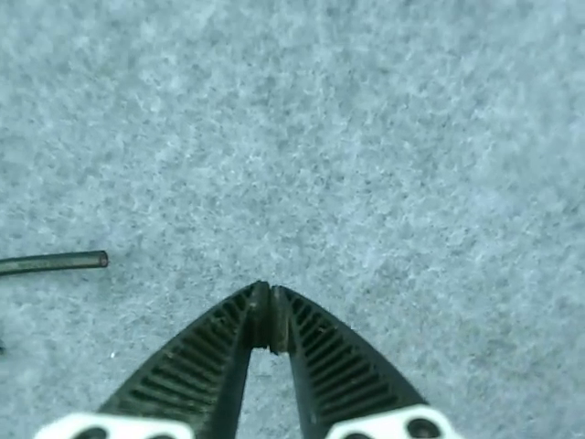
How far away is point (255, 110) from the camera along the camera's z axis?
0.124 meters

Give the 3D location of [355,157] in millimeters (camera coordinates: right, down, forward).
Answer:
(16, -19, 129)

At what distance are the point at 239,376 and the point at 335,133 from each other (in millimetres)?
74

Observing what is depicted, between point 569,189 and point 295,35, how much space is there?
98 millimetres

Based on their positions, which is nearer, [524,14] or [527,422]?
[524,14]

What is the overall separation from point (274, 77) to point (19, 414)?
0.497 ft

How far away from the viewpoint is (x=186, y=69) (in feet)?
0.396

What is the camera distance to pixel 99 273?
136 millimetres

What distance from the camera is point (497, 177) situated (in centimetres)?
13.1

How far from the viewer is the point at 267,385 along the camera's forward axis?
5.87 inches

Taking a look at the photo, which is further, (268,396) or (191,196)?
(268,396)

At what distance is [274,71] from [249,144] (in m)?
0.023

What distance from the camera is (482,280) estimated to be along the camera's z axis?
14.0 cm

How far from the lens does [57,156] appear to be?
0.127m

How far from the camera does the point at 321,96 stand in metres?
0.124

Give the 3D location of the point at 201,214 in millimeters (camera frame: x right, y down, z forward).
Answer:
(-32, -2, 131)

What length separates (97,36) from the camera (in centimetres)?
11.8

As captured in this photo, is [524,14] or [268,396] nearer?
[524,14]

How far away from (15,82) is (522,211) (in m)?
0.161

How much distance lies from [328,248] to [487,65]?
0.240ft

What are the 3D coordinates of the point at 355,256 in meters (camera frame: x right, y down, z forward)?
(0.018, 0.012, 0.137)
